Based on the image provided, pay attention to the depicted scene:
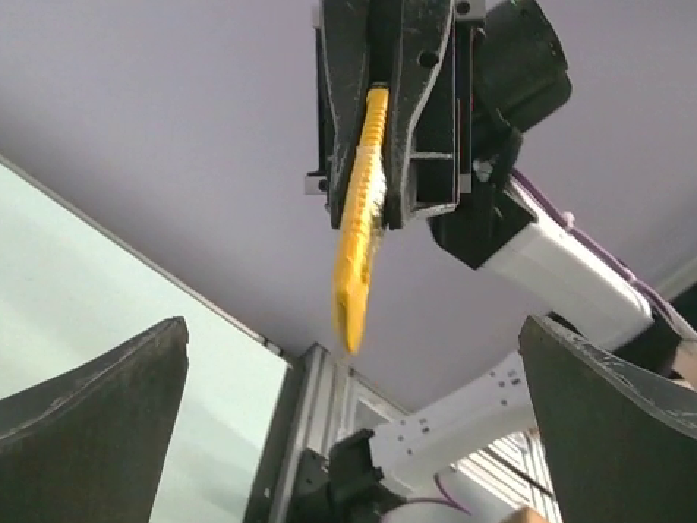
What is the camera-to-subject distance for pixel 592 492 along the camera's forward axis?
0.103 m

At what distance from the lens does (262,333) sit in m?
0.931

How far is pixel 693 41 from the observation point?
26.15 inches

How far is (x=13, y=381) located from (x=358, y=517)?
0.375 meters

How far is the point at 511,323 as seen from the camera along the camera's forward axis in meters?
0.896

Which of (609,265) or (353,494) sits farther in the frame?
(353,494)

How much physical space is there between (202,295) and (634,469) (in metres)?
0.855

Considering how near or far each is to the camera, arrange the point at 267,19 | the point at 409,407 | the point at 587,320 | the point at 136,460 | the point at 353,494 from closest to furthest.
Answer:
the point at 136,460 → the point at 587,320 → the point at 353,494 → the point at 267,19 → the point at 409,407

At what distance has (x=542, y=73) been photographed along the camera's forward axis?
1.068ft

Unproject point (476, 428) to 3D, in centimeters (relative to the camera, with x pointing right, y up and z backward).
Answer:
(12.6, -16.3, -56.2)

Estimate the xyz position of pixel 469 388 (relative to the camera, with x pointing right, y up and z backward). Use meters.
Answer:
(0.123, -0.129, -0.582)

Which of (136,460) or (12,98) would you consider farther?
(12,98)

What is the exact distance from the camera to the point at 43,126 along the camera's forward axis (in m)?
0.789

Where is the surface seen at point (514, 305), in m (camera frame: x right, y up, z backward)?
(0.257, -0.067, -0.880)

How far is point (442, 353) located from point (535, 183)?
1.051 feet

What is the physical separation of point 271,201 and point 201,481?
14.98 inches

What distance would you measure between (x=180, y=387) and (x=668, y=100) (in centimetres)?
75.0

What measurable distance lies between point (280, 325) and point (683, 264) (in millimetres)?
606

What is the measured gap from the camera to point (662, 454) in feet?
0.258

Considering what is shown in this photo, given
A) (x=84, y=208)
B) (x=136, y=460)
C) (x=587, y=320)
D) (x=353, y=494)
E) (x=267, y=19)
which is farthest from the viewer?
(x=84, y=208)

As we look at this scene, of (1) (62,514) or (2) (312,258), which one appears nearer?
(1) (62,514)

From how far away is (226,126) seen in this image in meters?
0.774

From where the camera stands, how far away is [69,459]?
0.089 metres
